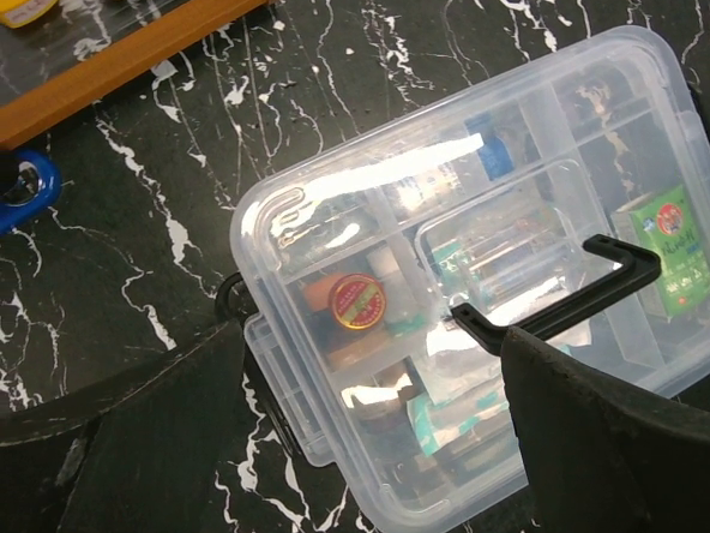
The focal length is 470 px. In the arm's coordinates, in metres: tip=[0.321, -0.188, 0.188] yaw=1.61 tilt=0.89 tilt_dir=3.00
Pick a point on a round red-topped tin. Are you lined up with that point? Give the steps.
Round red-topped tin: pixel (356, 299)
Going straight down, the gripper lands at: (348, 322)
Offset right in the picture ~ 0.003 m
Offset up in the picture ~ 0.010 m
Picture right, in the arm's axes = (cos(yaw), sin(yaw)) = (cos(1.61), sin(1.61)) = (-0.039, 0.999)
Picture up, in the arm's axes = (-sin(yaw), cos(yaw)) = (-0.999, -0.039)
Move = offset right * picture right + offset up * picture up = 0.003 * (-0.039, 0.999) + 0.010 * (-0.999, -0.039) = (-0.010, 0.003) m
Goal = tip + move = (0.321, -0.188) + (-0.010, 0.003) = (0.311, -0.185) m
Distance to move = sqrt((-0.010)**2 + 0.003**2) = 0.010 m
Lined up (within 0.02 m)? 0.010 < 0.02, so yes
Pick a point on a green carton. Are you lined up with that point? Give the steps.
Green carton: pixel (671, 247)
Going straight down, the gripper lands at: (348, 322)
Offset right in the picture ~ 0.152 m
Offset up in the picture ~ 0.033 m
Picture right, in the arm's axes = (cos(yaw), sin(yaw)) = (cos(1.61), sin(1.61)) = (-0.039, 0.999)
Picture up, in the arm's axes = (-sin(yaw), cos(yaw)) = (-0.999, -0.039)
Move = offset right * picture right + offset up * picture up = 0.152 * (-0.039, 0.999) + 0.033 * (-0.999, -0.039) = (-0.039, 0.151) m
Goal = tip + move = (0.321, -0.188) + (-0.039, 0.151) = (0.282, -0.037) m
Distance to move = sqrt((-0.039)**2 + 0.151**2) = 0.156 m
Lined up (within 0.02 m)? 0.156 >= 0.02, so no
